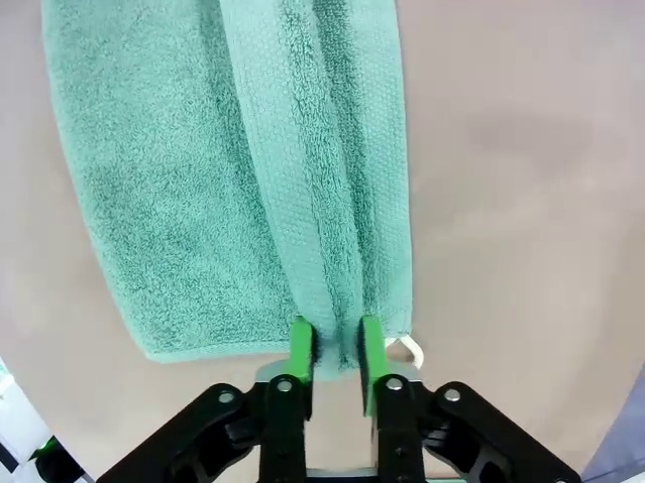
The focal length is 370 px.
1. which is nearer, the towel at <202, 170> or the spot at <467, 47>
The spot at <467, 47>
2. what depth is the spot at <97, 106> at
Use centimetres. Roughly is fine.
14 centimetres
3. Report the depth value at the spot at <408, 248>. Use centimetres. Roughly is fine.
17 centimetres
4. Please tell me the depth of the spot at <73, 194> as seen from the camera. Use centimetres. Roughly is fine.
18 centimetres
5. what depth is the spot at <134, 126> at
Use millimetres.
147 millimetres
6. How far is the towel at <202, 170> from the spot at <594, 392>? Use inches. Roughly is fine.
12 inches
